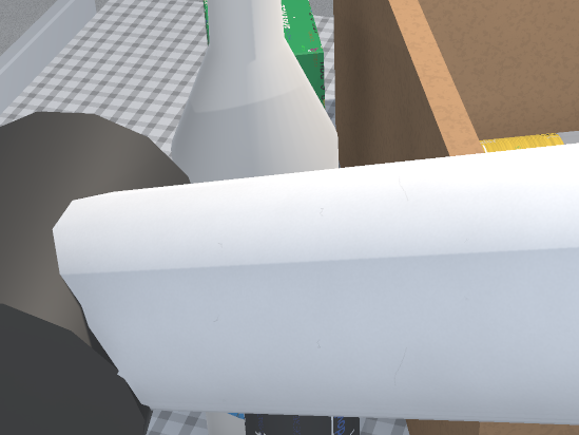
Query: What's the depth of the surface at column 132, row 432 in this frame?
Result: About 356mm
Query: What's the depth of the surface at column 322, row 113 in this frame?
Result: About 502mm
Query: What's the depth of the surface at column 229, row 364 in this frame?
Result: About 316mm
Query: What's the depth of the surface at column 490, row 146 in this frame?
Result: About 727mm
